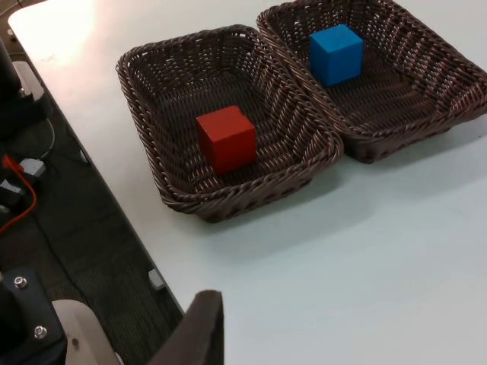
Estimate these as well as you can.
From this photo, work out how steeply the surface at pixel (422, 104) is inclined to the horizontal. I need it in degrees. 1
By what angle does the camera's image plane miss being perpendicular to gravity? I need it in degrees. 43
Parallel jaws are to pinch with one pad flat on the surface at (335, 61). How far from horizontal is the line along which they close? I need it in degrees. 2
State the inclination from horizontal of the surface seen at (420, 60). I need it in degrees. 71
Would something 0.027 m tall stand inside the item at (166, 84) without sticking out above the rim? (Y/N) Y
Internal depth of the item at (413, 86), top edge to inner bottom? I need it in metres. 0.055
